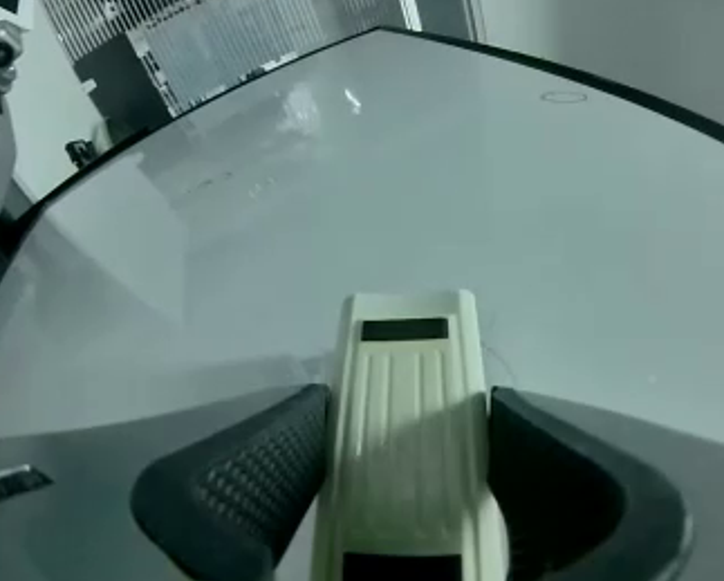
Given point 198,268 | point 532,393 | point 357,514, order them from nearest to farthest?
point 357,514
point 532,393
point 198,268

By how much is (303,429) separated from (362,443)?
0.75 inches

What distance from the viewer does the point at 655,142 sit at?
169mm

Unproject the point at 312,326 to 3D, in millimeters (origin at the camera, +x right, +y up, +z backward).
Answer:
(-27, -19, -185)

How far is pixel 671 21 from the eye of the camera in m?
1.078

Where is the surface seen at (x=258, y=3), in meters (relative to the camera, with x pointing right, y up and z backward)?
(-0.437, 1.054, -1.000)

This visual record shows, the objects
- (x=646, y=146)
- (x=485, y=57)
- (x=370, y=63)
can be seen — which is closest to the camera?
(x=646, y=146)

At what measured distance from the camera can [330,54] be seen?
574 mm

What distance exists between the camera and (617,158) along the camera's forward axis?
0.573 ft

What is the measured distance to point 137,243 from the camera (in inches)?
12.84

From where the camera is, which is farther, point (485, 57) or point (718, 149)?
point (485, 57)

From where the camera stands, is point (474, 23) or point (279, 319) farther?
point (474, 23)

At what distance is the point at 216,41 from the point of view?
3.466ft

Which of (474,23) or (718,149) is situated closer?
(718,149)

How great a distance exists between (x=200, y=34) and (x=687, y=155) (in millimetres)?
1490

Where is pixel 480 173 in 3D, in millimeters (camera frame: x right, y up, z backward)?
(81, 79, -212)

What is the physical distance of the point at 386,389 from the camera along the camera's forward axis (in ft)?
0.348

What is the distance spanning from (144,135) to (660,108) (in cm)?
89.9

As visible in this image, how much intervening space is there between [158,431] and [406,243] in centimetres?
17.8

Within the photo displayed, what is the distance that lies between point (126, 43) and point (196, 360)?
4.634ft

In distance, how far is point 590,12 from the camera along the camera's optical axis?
1.215 meters

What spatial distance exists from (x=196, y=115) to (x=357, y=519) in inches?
28.46

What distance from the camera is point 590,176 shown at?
17.5 cm
